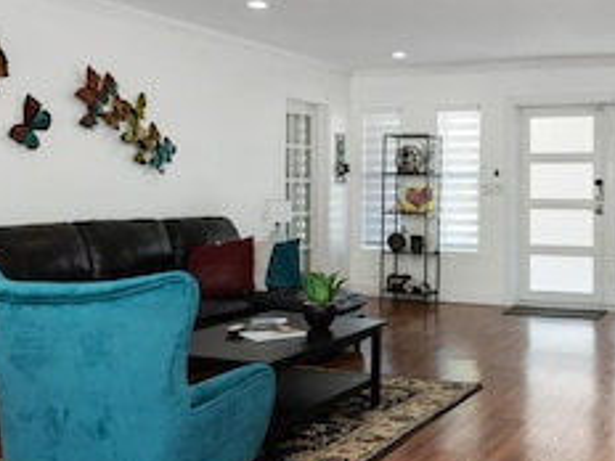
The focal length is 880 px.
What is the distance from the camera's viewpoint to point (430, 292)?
30.0 feet

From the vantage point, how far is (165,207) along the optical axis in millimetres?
6930

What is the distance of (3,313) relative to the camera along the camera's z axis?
282cm

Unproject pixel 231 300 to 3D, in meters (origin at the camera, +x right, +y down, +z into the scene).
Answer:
(-0.48, 0.47, 6.14)

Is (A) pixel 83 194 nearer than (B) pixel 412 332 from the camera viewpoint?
Yes

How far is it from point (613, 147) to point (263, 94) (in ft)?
11.1

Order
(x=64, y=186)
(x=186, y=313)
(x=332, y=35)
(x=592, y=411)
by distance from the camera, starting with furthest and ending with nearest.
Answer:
1. (x=332, y=35)
2. (x=64, y=186)
3. (x=592, y=411)
4. (x=186, y=313)

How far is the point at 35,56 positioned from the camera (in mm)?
5777

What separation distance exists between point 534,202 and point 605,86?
138 cm

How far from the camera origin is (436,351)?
256 inches

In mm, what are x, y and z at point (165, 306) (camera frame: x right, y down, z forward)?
(-402, 217, 2697)

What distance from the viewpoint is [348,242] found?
950 centimetres

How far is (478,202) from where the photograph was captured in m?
8.84

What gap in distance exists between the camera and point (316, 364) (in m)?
5.99

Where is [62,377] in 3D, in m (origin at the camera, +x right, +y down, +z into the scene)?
(-0.71, 0.43, 2.80)

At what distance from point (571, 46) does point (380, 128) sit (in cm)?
258

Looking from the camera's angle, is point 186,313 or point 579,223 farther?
point 579,223

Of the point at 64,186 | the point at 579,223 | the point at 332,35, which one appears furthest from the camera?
the point at 579,223

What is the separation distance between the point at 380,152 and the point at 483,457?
224 inches

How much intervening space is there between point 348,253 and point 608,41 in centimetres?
372

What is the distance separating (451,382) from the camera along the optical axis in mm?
5473

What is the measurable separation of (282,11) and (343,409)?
114 inches

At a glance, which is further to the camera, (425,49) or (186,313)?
(425,49)
